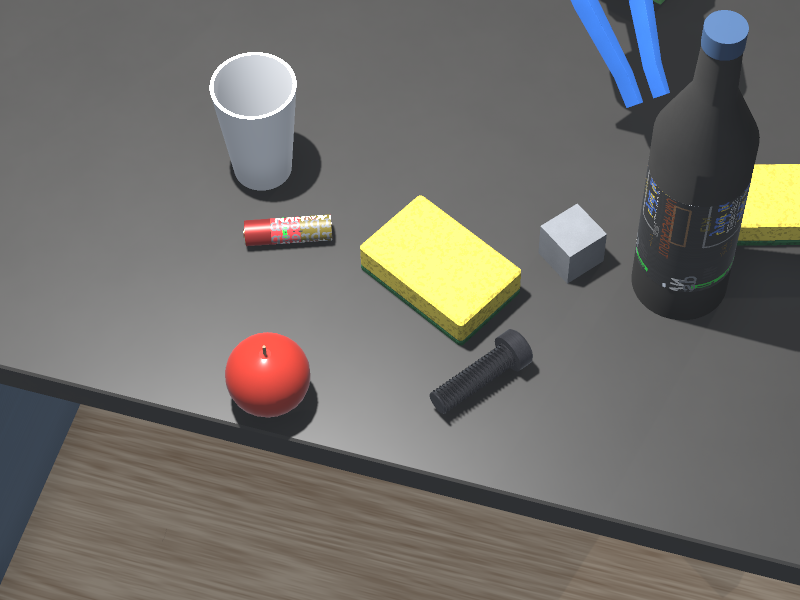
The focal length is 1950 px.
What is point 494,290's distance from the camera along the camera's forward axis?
1.51 metres

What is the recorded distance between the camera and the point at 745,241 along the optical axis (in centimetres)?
156.2

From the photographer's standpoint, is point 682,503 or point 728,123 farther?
point 682,503

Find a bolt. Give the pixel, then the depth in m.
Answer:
(484, 370), 1.478 m

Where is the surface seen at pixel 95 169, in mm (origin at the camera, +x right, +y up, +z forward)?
(-253, 109, 1620)

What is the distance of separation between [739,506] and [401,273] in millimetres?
314

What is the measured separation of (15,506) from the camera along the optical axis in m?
2.28

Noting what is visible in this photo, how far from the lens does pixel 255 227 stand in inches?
61.36

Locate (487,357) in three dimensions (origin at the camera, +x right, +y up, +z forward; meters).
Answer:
(0.067, -0.044, 1.485)

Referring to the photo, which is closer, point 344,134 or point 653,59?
point 653,59

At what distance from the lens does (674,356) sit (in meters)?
1.51

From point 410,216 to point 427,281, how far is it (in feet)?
0.21

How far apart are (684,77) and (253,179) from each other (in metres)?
0.38

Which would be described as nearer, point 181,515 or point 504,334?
point 504,334

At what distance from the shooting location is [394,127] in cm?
163.9

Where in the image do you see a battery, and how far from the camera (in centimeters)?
(287, 230), 155.9 centimeters

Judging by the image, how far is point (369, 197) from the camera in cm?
159.9

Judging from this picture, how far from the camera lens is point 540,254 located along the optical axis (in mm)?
1564

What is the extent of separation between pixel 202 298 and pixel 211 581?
817 millimetres
